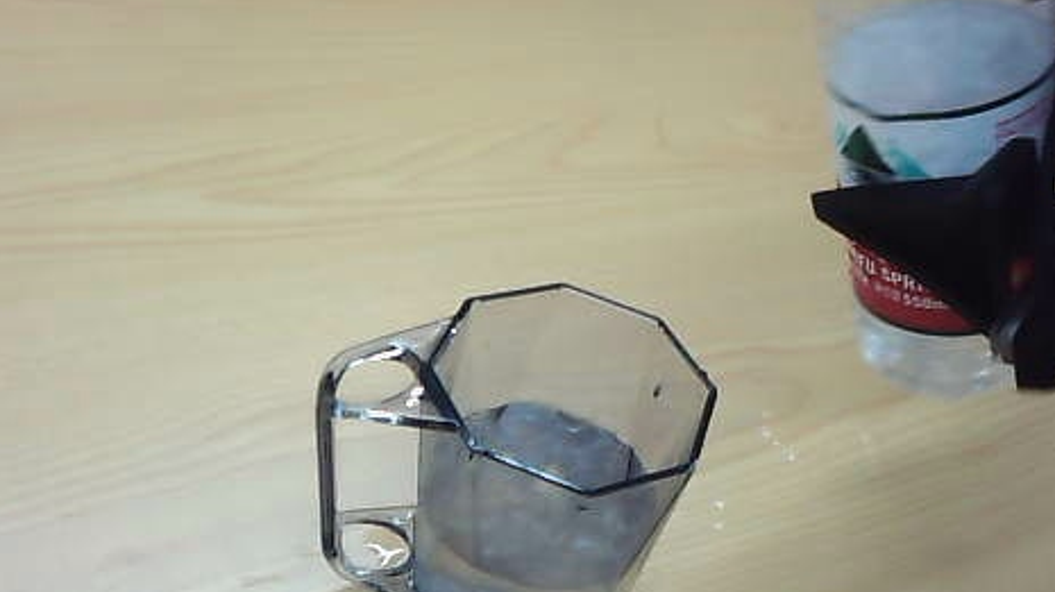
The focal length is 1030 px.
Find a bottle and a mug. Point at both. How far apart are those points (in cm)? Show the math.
Bottle: at (938, 48), depth ≈ 29.6 cm
Mug: at (559, 404), depth ≈ 32.8 cm
Offset across the image ≈ 14.9 cm
Depth offset = 32.8 - 29.6 = 3.2 cm
Straight-line distance = sqrt(offset across the image^2 + depth offset^2) = sqrt(14.9^2 + 3.2^2) = 15.2 cm
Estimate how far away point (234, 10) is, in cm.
61.1
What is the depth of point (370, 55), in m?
0.604
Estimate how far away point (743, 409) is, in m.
0.443
